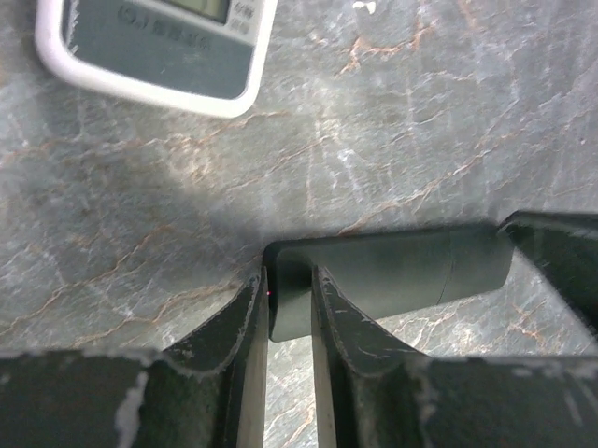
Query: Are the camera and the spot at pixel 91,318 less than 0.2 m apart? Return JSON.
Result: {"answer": true}
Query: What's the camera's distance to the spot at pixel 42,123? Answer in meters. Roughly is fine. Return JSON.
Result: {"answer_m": 0.10}
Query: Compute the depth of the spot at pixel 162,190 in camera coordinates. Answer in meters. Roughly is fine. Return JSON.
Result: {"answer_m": 0.12}
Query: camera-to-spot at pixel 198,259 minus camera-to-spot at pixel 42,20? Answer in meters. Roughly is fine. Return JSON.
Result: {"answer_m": 0.05}
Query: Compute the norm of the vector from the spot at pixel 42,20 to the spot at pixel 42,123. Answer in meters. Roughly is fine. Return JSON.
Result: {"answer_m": 0.03}
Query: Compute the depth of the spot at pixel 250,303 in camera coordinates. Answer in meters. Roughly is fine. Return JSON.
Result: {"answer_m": 0.10}
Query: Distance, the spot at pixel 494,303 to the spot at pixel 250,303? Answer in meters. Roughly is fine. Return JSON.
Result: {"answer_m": 0.21}
